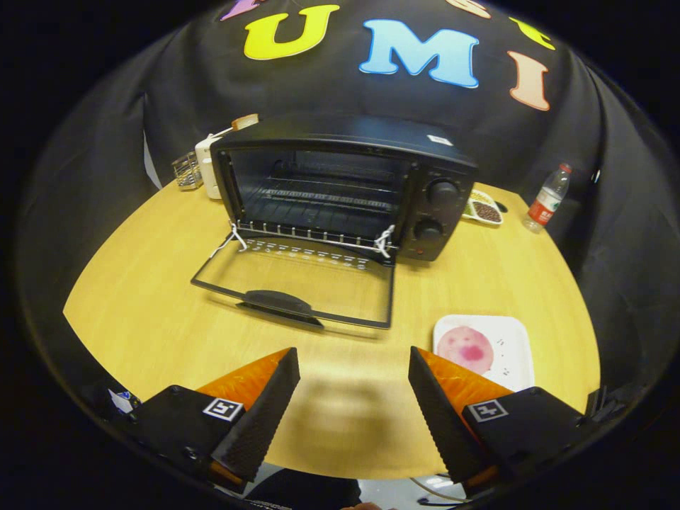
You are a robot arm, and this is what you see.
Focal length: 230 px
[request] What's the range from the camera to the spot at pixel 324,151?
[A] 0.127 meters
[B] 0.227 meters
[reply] [B]
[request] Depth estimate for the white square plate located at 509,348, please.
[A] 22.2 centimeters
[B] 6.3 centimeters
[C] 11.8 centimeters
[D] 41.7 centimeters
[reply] [A]
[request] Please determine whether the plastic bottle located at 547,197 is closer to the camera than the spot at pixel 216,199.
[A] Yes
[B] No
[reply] [A]
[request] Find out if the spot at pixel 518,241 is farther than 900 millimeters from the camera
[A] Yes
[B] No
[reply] [B]
